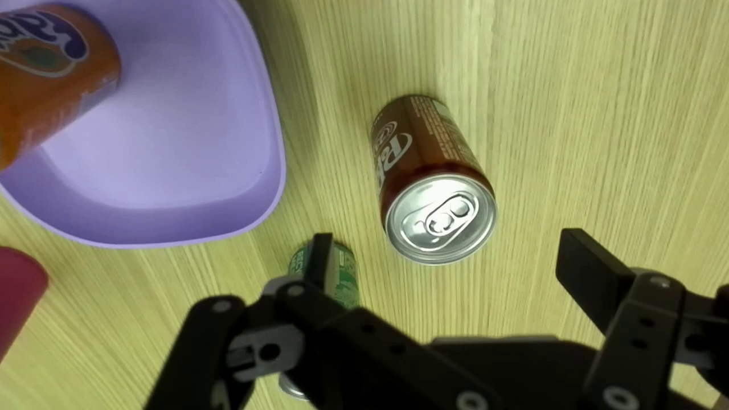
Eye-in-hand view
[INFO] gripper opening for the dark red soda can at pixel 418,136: 0.054 m.
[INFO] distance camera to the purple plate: 0.276 m.
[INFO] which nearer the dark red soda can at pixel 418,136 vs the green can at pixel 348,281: The dark red soda can.
